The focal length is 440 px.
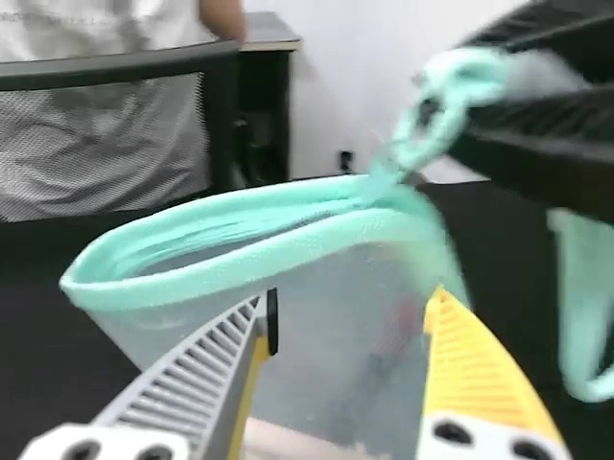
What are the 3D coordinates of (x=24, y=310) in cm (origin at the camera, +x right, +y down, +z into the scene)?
(-23.8, 7.5, 38.3)

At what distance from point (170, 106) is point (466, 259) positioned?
43.3cm

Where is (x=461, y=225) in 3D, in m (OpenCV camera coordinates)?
(0.194, 0.001, 0.515)

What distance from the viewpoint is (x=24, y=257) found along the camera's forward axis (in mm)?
438

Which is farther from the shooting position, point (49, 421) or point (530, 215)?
point (530, 215)

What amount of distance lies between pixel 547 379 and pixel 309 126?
1308mm

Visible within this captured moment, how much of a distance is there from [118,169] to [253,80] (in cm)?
80.9

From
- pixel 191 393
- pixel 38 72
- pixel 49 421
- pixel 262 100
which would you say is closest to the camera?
pixel 191 393

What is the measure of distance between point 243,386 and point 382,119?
152.5cm

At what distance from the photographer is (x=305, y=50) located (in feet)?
4.666

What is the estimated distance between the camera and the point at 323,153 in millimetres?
1632

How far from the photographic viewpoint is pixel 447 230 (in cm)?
50.7

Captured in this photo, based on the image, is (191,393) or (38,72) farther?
(38,72)

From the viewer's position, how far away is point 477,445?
75 millimetres

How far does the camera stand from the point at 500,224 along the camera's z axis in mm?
520

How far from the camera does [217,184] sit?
0.701 meters

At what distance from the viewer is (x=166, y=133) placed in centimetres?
62.0

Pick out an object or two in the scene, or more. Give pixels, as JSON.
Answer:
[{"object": "mesh-backed chair", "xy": [106, 134]}]
